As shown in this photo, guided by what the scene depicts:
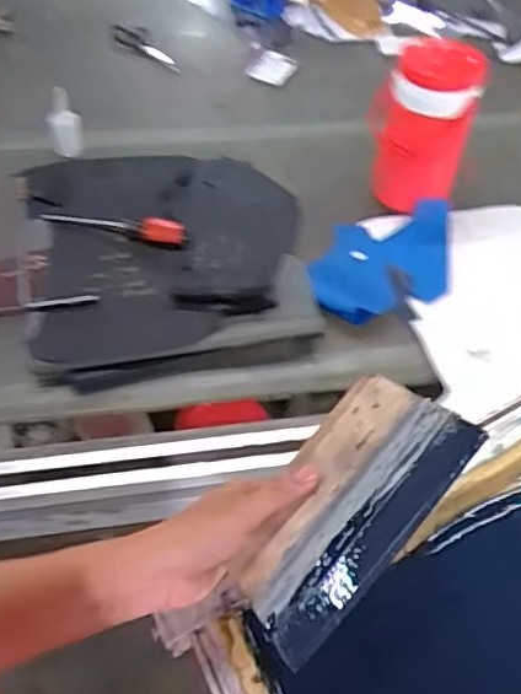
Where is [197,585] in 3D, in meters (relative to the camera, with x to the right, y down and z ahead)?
(-0.044, 0.166, 0.489)

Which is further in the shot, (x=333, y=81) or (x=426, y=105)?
(x=333, y=81)

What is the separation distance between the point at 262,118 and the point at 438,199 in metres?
0.38

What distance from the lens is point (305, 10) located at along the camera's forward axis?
1.47 metres

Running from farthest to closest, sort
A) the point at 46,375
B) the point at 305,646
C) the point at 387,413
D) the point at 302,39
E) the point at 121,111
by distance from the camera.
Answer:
the point at 302,39, the point at 121,111, the point at 46,375, the point at 387,413, the point at 305,646

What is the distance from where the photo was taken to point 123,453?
0.83m

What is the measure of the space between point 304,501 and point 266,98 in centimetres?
101.3

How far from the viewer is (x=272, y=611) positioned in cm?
44.7

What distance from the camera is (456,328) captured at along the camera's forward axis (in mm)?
1019

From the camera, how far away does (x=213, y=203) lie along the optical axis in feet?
3.54

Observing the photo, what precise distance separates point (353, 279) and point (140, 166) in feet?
1.31

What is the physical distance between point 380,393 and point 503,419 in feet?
0.46

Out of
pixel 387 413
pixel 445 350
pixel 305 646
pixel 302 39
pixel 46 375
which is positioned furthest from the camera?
pixel 302 39

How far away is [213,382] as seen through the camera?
92.6cm

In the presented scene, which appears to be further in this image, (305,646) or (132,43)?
(132,43)

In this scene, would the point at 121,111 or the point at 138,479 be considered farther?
the point at 121,111

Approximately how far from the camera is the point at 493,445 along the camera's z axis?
21.96 inches

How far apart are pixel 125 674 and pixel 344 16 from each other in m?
1.49

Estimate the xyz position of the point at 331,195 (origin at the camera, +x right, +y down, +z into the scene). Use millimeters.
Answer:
(119, -254, 1182)

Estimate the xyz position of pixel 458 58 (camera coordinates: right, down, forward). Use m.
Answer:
(0.290, -0.421, 1.022)

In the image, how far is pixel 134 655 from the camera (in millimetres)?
1508

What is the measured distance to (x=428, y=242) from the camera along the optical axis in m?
1.10

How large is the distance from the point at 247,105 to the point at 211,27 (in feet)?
0.72
